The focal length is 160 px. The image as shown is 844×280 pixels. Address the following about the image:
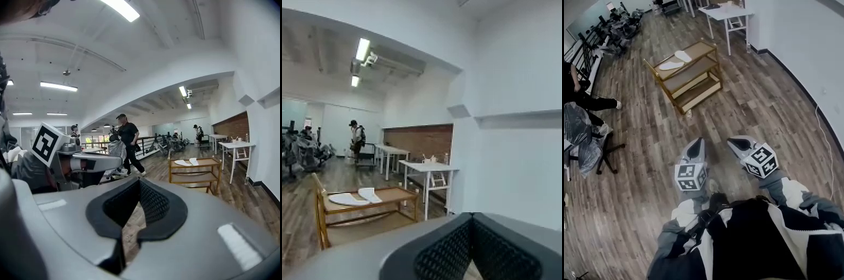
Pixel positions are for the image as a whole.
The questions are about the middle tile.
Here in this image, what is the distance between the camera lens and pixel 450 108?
2.26 m

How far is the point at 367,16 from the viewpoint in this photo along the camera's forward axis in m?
1.49

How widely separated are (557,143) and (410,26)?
6.757 feet

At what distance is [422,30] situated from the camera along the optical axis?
1756mm

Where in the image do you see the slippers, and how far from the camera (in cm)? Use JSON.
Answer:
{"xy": [352, 198], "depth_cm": 101.6}

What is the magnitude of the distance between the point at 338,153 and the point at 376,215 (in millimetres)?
5519

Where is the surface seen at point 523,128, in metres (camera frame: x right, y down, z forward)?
(1.089, -0.123, 1.498)

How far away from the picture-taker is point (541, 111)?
48.19 inches

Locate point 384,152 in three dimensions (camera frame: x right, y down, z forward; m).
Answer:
(-1.175, 0.376, 5.123)

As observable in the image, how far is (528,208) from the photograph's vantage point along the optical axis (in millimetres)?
1355

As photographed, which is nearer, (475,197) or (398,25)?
(398,25)

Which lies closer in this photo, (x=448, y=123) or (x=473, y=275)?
(x=473, y=275)

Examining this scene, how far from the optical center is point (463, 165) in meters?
2.08

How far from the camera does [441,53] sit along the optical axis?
1890 millimetres

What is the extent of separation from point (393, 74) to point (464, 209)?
4659 mm

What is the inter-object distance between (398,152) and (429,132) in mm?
1189

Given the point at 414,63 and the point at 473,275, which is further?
the point at 414,63

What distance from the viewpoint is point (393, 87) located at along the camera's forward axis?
19.947 ft
